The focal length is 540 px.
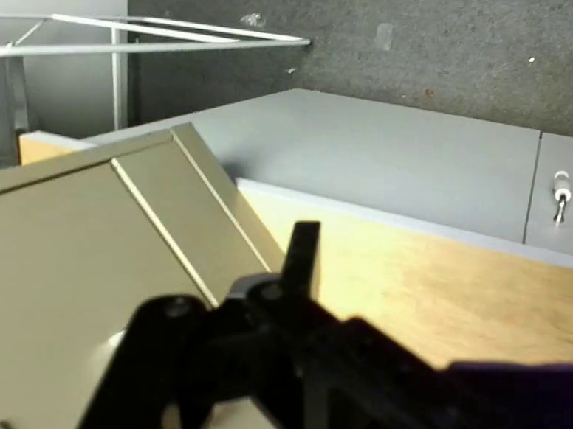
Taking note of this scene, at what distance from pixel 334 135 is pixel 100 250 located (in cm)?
57.7

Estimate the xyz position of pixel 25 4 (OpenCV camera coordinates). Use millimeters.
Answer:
(-642, -526, 1420)

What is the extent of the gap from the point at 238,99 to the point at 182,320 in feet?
5.204

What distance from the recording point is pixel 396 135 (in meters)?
0.993

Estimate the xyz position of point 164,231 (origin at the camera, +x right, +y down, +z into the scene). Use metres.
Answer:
(-0.107, 0.015, 0.500)

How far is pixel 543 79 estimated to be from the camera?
4.146ft

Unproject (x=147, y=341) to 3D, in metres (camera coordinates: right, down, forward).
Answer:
(-0.025, 0.023, 0.103)

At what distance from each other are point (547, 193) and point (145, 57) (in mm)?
1370

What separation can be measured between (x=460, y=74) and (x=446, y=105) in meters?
0.087

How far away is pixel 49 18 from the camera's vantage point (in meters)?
1.415

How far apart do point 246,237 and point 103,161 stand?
16.0cm

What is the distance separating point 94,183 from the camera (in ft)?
1.543

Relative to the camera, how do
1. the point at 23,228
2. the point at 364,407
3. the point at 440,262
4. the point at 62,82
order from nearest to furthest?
the point at 364,407 → the point at 23,228 → the point at 440,262 → the point at 62,82

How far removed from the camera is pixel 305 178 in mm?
702

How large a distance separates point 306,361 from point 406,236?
45.4 centimetres

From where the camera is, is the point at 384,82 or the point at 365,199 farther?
the point at 384,82

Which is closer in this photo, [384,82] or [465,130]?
[465,130]

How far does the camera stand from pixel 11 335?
1.205 feet

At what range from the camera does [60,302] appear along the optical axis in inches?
15.74

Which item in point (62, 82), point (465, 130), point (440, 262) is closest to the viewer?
point (440, 262)

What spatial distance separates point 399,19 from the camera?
1.375 m

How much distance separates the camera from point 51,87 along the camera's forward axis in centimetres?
145.2

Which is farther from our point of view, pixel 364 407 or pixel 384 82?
pixel 384 82
